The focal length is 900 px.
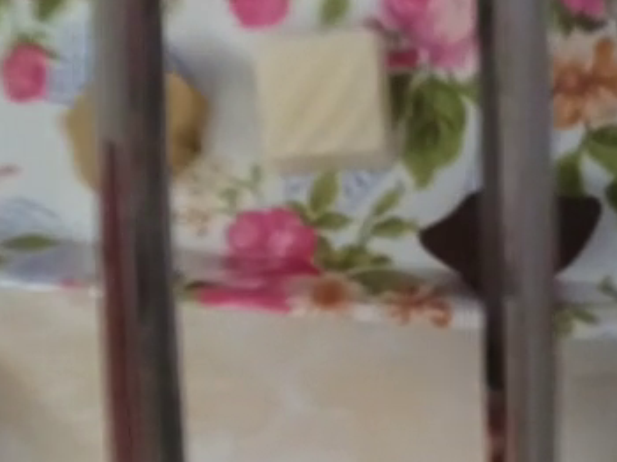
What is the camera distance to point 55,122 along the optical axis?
18.8 cm

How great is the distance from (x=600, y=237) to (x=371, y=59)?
0.186 ft

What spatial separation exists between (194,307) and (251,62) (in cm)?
5.2

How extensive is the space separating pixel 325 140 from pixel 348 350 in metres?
0.043

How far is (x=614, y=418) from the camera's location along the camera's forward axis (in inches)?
6.73

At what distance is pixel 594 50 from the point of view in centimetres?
17.4

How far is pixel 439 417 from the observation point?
6.90 inches

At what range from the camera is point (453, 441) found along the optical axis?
174 millimetres

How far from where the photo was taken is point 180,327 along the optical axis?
183 mm

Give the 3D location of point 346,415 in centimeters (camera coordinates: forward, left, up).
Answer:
(17.8, -0.8, -3.7)

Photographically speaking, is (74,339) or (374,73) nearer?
(374,73)

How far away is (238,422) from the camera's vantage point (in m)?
0.180

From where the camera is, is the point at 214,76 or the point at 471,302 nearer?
the point at 471,302

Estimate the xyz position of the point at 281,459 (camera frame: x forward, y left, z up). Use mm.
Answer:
(178, 6, -46)

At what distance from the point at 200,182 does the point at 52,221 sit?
0.033 meters

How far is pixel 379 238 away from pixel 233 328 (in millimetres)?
35

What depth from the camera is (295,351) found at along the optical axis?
0.591ft

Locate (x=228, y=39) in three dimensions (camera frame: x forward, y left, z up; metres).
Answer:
(0.184, 0.017, 0.040)

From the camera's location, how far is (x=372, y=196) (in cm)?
17.7

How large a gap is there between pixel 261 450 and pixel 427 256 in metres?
0.051
